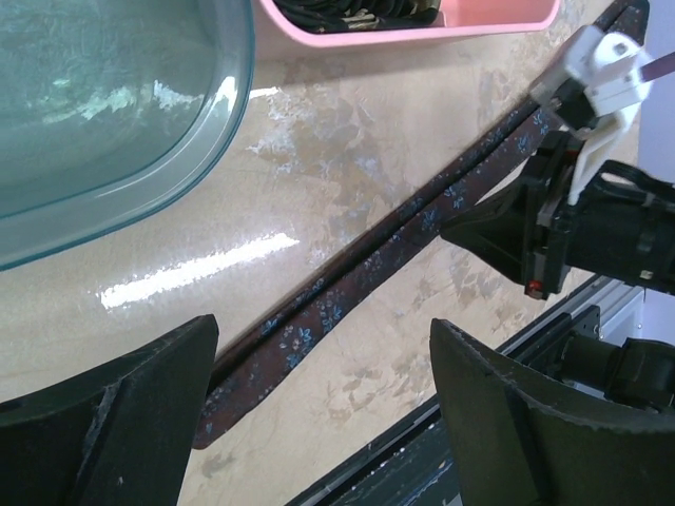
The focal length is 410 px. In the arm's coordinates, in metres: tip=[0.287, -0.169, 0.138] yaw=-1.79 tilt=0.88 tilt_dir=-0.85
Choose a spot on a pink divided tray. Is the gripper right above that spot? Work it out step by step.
Pink divided tray: at (462, 18)
Where the gripper would land: (206, 266)
Offset right in the image ≈ 0.213 m
Offset up in the image ≈ 0.186 m
Image right, in the arm's axes = (cos(yaw), sin(yaw)) = (cos(-1.79), sin(-1.79)) = (-0.217, -0.976)
Image up, in the arm's axes = (-sin(yaw), cos(yaw)) = (0.976, -0.217)
Move = offset right × image right + offset up × image up = 0.213 × (-0.217, -0.976) + 0.186 × (0.976, -0.217) = (0.135, -0.248) m
Goal = tip + move = (0.287, -0.169) + (0.135, -0.248) = (0.422, -0.417) m
Length of the move = √(0.135² + (-0.248)²) = 0.282 m
Lined up (within 0.02 m)? 0.282 ≥ 0.02, so no
